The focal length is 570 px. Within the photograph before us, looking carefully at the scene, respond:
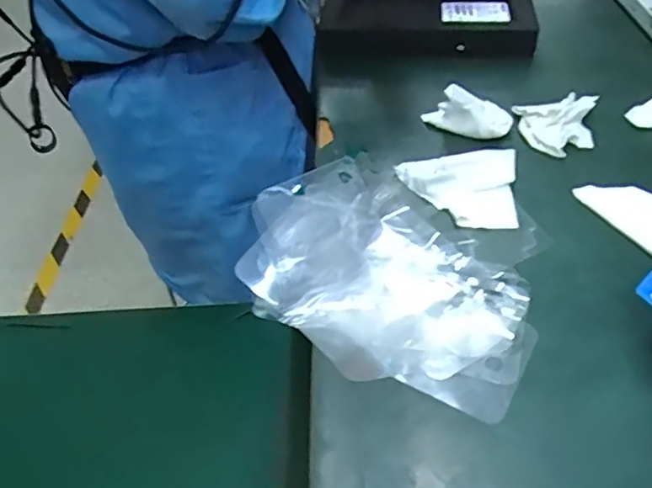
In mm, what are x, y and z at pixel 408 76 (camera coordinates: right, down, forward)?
(82, -167, 565)

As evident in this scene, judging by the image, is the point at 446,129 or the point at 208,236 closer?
the point at 446,129

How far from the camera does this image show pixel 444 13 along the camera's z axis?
621mm

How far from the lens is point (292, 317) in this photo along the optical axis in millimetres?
354

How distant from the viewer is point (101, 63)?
2.171 ft

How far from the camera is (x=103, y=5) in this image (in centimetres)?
56.1

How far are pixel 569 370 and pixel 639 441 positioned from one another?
0.161 feet

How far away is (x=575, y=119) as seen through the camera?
481mm

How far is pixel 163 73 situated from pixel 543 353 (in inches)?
20.22

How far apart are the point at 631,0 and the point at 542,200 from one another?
1.136 feet

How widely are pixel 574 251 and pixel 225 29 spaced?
0.332m

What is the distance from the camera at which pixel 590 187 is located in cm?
43.4

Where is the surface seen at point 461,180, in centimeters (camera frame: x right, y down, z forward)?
(10.4, -4.9, 43.9)

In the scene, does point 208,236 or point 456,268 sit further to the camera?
point 208,236

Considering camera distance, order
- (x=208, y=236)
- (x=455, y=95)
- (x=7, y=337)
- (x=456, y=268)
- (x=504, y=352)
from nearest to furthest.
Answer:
(x=504, y=352) < (x=456, y=268) < (x=455, y=95) < (x=7, y=337) < (x=208, y=236)

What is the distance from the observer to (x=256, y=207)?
0.379 metres

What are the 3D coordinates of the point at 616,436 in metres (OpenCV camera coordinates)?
(0.155, 0.103, 0.304)

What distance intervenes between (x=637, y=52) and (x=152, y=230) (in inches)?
24.48

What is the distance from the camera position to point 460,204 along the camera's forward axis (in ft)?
1.387

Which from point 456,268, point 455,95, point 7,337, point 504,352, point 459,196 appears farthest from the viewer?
point 7,337

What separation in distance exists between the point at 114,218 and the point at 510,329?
1.214m

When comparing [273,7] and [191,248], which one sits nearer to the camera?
[273,7]

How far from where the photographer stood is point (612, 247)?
1.299 ft
